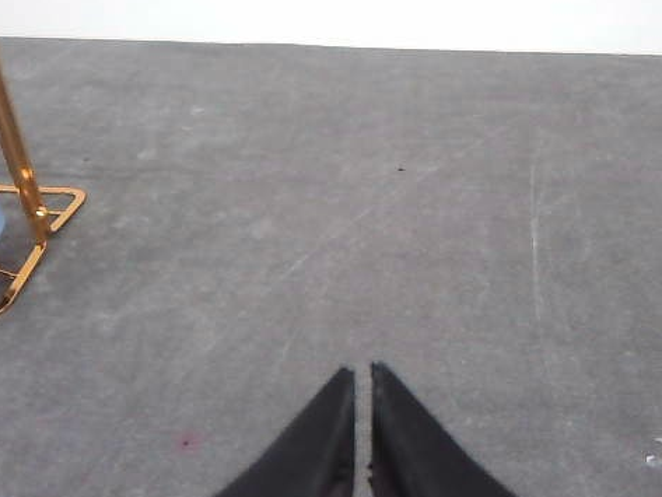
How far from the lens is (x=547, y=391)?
0.278 m

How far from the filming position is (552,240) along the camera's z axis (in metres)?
0.377

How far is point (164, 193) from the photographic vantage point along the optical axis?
421mm

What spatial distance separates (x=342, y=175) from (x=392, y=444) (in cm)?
36.0

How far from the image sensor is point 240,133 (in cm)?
50.0

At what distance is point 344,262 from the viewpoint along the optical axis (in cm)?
35.7

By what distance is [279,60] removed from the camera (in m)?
0.651

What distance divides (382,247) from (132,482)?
187 mm

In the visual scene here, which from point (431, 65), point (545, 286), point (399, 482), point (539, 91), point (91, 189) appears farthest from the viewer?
point (431, 65)

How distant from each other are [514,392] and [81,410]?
18.4 cm

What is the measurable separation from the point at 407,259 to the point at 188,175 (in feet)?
0.575

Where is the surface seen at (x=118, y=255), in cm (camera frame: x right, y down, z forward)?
(-12.0, 0.4, 36.4)

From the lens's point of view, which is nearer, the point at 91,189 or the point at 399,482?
the point at 399,482

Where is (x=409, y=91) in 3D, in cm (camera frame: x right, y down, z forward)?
(7.3, -14.5, 58.1)

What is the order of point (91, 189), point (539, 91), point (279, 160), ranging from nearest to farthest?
point (91, 189)
point (279, 160)
point (539, 91)

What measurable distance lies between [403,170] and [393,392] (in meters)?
0.351

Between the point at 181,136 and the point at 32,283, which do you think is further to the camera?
the point at 181,136

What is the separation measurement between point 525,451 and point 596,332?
88 mm

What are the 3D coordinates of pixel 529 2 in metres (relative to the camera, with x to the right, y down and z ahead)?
(0.207, -0.257, 0.649)

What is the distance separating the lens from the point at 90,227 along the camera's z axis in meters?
0.388

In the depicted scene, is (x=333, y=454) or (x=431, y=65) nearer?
(x=333, y=454)

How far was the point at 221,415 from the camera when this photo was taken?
268 mm

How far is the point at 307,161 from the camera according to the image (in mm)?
461
